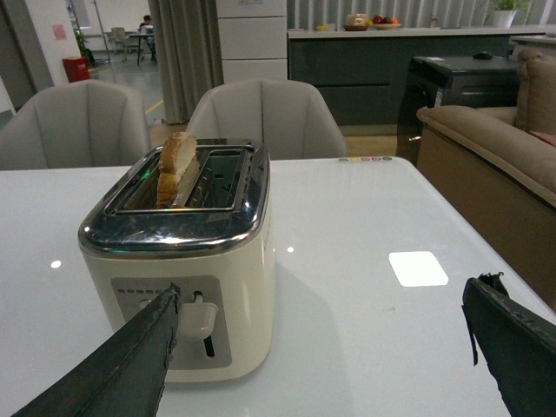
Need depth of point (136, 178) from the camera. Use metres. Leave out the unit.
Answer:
0.35
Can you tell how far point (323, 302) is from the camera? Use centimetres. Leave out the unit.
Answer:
46
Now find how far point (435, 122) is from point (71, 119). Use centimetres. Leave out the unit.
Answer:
143
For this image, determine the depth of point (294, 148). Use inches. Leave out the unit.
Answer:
41
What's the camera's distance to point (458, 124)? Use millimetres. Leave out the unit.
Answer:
1400
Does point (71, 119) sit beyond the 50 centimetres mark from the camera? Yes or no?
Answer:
Yes
